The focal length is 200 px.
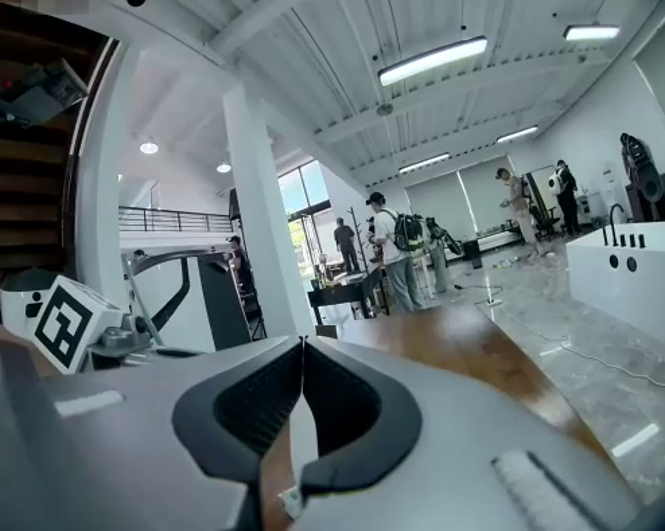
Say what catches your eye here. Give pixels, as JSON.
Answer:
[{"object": "pack", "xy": [291, 433]}]

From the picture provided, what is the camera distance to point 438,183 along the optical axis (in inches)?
163.79

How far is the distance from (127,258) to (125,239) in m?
5.606

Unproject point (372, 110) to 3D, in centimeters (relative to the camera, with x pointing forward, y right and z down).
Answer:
(223.4, 58.9, -201.9)

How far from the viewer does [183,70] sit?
79.3 cm

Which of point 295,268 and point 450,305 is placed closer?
point 450,305

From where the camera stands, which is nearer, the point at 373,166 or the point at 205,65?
the point at 205,65

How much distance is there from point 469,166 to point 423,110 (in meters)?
2.070

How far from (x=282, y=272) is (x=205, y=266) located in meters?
0.513

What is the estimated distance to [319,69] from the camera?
146.7 centimetres

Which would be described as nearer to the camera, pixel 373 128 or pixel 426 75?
pixel 426 75

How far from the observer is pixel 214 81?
1.003m

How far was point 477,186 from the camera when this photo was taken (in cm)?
386.4

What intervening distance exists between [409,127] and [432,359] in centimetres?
366.5

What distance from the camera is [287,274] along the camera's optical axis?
3.996 feet

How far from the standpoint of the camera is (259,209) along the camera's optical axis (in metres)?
1.179

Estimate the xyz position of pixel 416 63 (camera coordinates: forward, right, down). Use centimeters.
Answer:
(123.4, 82.1, -172.5)

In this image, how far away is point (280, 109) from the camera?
5.472ft
